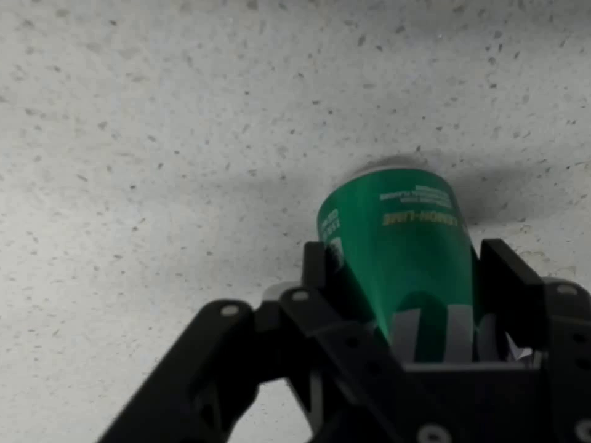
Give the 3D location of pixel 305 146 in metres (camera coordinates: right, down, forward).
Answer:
(0.004, -0.028, 0.168)

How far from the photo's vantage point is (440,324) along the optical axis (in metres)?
0.127

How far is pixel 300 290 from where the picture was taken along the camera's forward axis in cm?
12.4

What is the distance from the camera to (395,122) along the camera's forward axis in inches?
6.43

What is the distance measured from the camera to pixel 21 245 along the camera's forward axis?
19.4 cm

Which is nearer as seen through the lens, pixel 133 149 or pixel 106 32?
pixel 106 32

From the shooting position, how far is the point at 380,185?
0.156 meters

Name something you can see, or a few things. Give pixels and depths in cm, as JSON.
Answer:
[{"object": "can drink", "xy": [407, 240], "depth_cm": 14.1}]

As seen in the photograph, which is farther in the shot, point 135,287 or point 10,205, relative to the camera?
point 135,287

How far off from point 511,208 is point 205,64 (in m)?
0.147

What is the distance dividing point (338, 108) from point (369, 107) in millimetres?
11

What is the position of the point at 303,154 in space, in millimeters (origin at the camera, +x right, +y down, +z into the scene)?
(3, -26, 171)

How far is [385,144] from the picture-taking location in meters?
0.170

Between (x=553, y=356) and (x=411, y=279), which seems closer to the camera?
(x=553, y=356)

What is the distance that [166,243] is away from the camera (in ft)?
0.657

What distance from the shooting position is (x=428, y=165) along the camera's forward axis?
0.179 metres

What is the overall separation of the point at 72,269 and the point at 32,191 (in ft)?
0.153

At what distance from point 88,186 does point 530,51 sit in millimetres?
165
